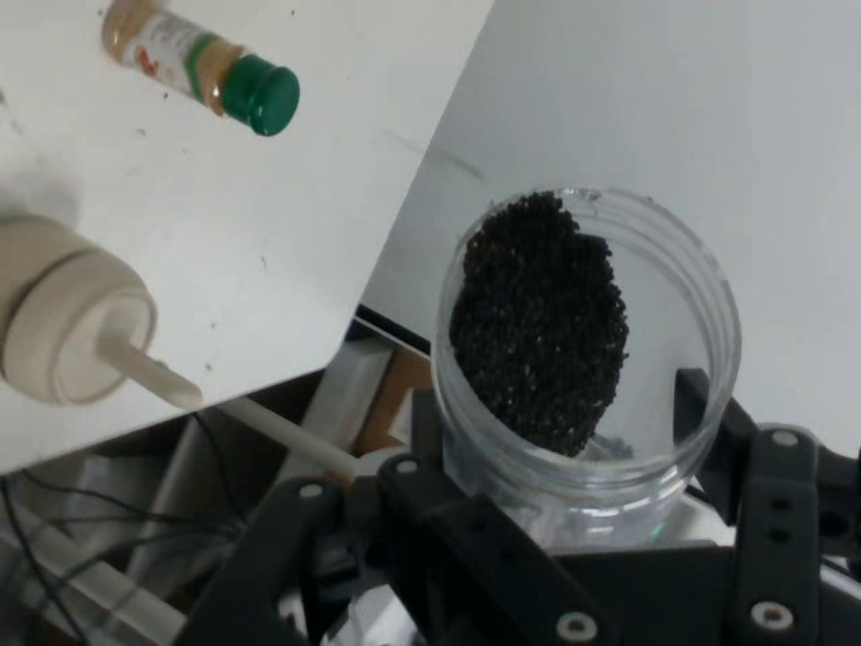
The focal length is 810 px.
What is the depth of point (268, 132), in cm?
42.0
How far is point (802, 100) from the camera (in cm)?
98.9
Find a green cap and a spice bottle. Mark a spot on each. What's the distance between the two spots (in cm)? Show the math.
Green cap: at (261, 90), depth ~ 40.0 cm
Spice bottle: at (180, 54), depth ~ 41.2 cm
Offset in the image plane ~ 4.8 cm
Depth offset = 41.2 - 40.0 = 1.2 cm
Straight-line distance = sqrt(offset in the image plane**2 + depth offset**2) = sqrt(4.8**2 + 1.2**2) = 4.9 cm
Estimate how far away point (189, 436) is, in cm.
148.5
